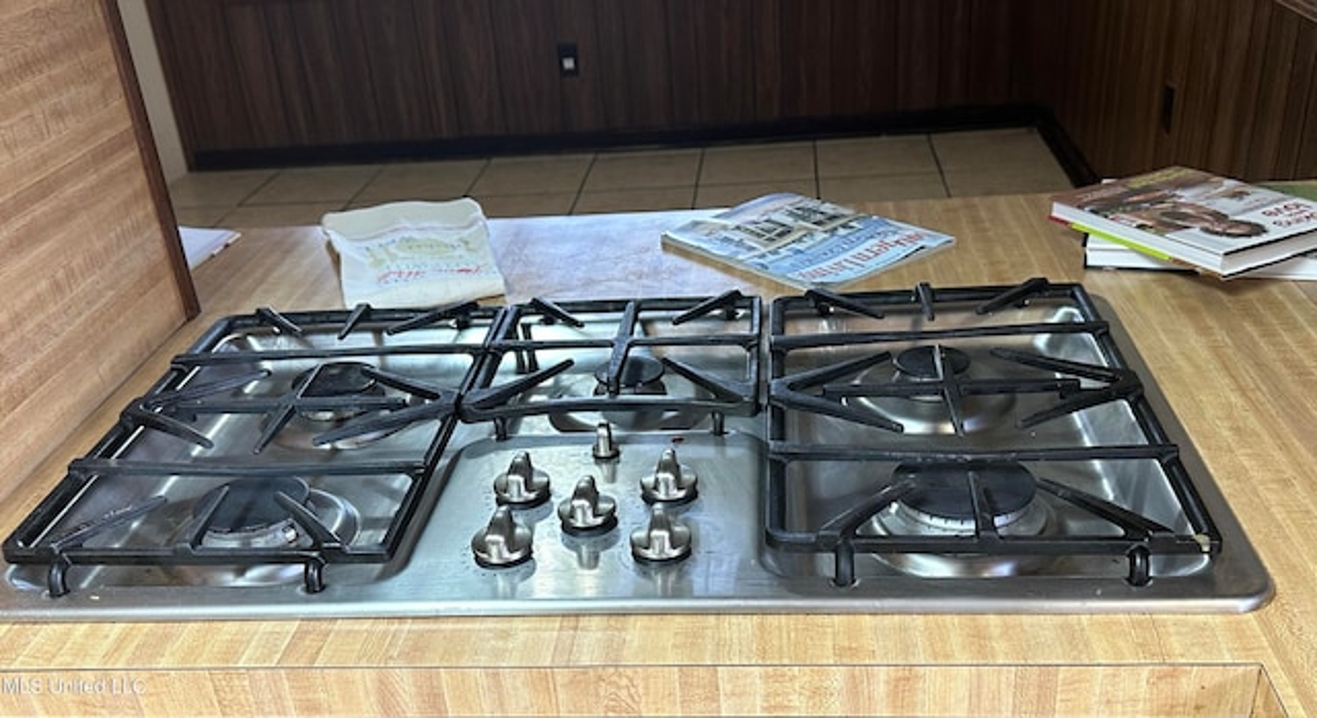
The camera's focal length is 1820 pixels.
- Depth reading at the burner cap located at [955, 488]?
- 1.33 metres
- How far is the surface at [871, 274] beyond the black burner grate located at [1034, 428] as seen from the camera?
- 0.25 metres
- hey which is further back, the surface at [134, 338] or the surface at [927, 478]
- the surface at [134, 338]
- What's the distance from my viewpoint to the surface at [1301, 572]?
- 1.25 metres
